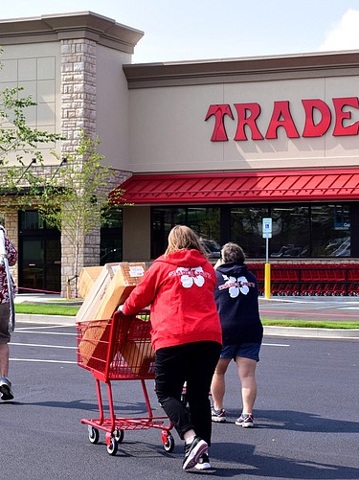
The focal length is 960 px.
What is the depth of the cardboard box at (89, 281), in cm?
939.8
